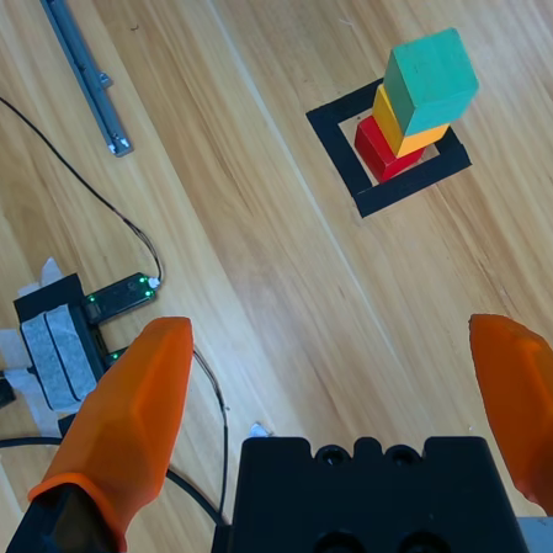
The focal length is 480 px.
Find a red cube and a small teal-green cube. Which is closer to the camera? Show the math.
Red cube: pixel (384, 165), depth ≈ 36.3 cm
Small teal-green cube: pixel (431, 85), depth ≈ 27.9 cm
Compare the depths: 27.9 < 36.3
Closer to the camera: small teal-green cube
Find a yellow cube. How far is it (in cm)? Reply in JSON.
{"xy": [404, 144], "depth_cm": 33.1}
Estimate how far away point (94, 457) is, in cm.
9.0
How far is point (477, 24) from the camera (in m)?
0.412
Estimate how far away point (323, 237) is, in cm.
39.4
